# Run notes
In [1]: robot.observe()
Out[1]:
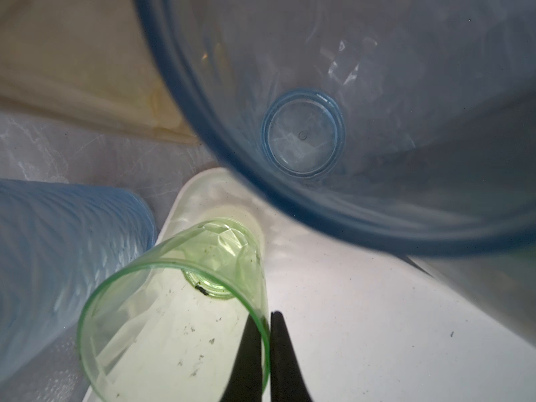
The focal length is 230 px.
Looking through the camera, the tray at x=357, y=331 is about 17.2 centimeters away.
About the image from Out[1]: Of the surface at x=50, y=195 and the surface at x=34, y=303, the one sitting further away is the surface at x=50, y=195.
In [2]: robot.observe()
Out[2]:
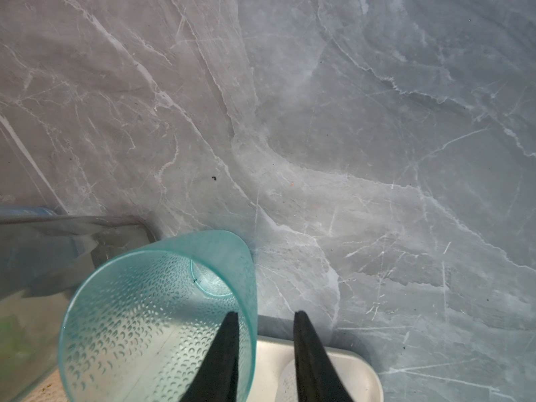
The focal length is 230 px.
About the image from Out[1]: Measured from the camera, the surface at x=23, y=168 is 17.1 centimeters away.
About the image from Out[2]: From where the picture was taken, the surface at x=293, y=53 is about 19.9 centimeters away.
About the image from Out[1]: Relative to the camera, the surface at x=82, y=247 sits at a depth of 10.5 centimeters.
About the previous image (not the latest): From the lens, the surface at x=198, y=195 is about 16.5 centimeters away.
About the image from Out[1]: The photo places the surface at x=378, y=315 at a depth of 17.1 centimeters.
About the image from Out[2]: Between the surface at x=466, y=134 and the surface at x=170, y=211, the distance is 27.4 centimeters.
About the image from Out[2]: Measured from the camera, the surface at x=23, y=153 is 20.6 centimeters away.
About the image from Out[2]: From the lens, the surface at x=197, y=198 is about 20.5 centimeters away.
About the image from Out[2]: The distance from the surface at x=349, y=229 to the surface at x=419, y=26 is 18.1 centimeters.
